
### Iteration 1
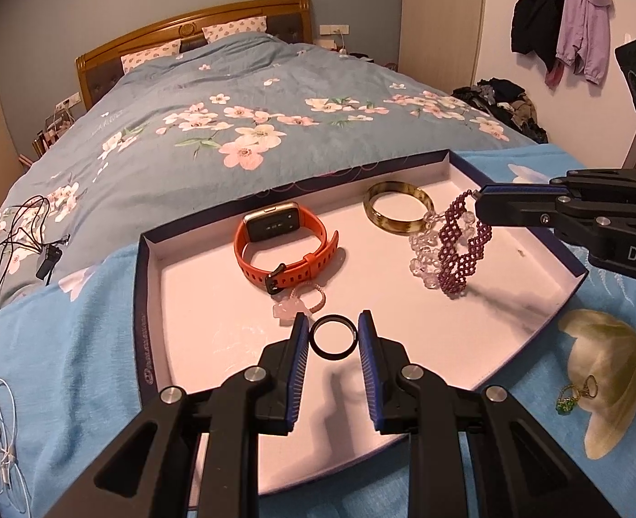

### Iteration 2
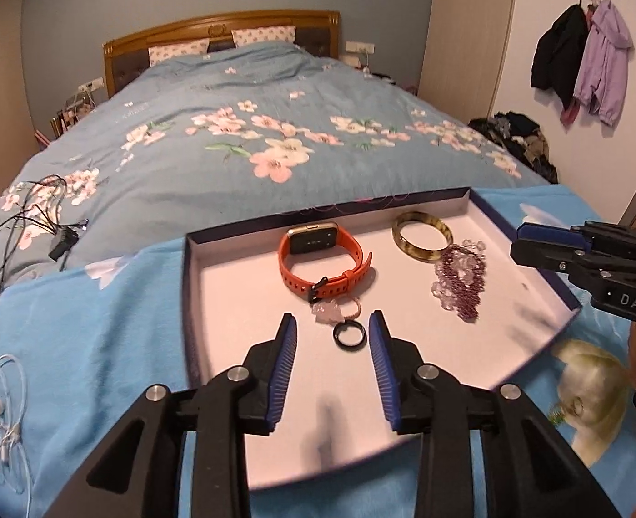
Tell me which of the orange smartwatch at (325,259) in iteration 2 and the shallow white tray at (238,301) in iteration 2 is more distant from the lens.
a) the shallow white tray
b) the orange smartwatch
b
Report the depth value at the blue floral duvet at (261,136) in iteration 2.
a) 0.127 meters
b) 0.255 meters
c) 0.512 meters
c
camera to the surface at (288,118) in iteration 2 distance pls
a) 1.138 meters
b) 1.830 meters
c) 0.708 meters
c
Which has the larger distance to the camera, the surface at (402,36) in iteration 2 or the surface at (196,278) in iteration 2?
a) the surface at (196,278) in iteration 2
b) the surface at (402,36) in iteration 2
b
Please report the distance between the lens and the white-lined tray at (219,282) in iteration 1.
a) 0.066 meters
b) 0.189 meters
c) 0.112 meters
b
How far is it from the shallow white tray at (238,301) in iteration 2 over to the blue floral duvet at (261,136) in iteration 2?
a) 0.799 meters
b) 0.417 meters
b
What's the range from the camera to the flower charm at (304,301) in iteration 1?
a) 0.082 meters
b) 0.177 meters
b
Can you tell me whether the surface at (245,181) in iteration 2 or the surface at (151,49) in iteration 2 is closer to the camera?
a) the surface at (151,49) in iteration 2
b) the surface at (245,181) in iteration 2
b
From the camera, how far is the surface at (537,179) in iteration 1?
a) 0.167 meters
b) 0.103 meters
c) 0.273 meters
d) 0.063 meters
c
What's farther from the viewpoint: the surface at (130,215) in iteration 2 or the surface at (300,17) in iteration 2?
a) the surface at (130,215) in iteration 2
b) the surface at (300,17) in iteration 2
b
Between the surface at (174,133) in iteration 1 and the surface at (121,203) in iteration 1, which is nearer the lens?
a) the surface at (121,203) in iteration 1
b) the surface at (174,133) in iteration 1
a
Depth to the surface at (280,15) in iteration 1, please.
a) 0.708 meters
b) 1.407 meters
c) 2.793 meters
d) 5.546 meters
b
